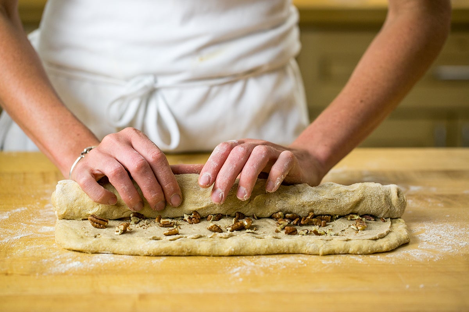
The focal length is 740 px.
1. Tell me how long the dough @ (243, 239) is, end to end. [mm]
412
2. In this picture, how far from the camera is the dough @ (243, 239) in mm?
836
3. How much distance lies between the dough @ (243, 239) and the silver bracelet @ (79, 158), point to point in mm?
240
